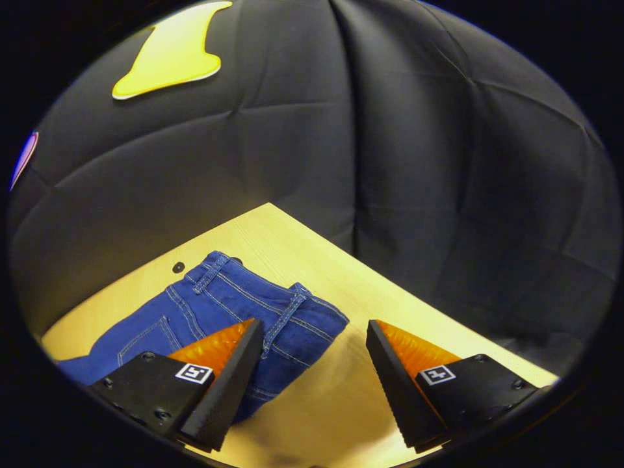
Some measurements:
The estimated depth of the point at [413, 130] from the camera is 40 cm.
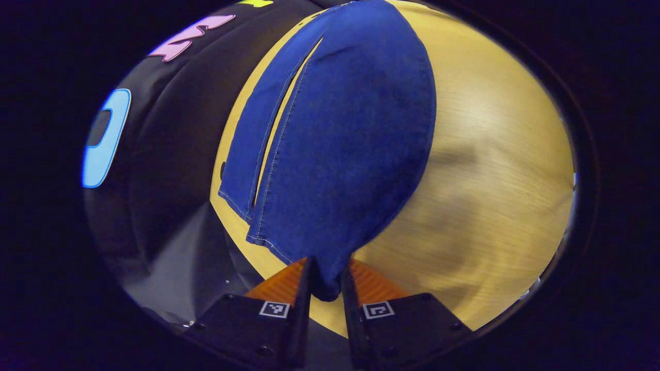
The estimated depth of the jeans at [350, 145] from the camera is 15 cm.
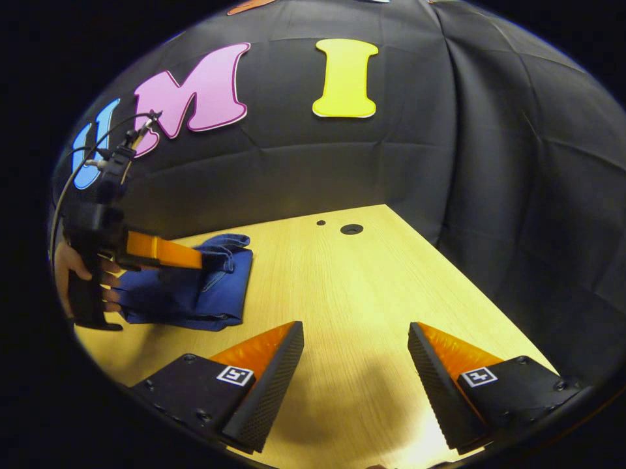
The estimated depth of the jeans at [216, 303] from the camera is 29 cm.
